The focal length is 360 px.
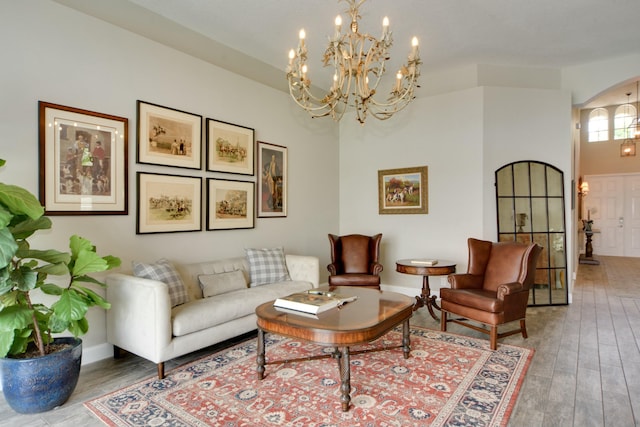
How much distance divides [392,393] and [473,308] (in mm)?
1504

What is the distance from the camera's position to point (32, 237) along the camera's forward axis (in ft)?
9.47

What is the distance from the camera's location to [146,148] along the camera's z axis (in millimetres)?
3645

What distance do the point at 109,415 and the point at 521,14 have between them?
506cm

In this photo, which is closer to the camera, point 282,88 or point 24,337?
point 24,337

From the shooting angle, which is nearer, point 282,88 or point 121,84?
point 121,84

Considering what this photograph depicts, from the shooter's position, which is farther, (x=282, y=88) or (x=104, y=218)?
(x=282, y=88)

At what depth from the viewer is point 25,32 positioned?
2867 mm

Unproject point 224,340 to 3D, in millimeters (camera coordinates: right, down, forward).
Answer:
(-911, 1211, 3432)

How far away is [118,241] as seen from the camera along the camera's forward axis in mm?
3432

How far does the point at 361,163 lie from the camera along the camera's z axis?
246 inches

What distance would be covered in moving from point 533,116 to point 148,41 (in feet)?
16.6

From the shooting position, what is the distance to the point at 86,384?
2.76 metres

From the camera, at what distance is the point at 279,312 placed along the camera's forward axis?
2.78 m

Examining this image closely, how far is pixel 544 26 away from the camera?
403cm

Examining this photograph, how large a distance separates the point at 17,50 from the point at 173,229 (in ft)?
6.46

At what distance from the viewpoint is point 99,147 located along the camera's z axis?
10.8 ft

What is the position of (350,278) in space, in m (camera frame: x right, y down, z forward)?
(0.40, 0.86, 4.75)

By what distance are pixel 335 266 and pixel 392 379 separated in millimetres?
2419

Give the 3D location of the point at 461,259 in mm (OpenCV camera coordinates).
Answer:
(2061, 670, 5242)

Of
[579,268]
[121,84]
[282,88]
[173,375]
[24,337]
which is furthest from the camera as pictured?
[579,268]

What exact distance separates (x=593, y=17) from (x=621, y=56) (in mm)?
1547

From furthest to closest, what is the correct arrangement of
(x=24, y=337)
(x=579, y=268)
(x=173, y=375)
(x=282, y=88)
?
(x=579, y=268) > (x=282, y=88) > (x=173, y=375) > (x=24, y=337)
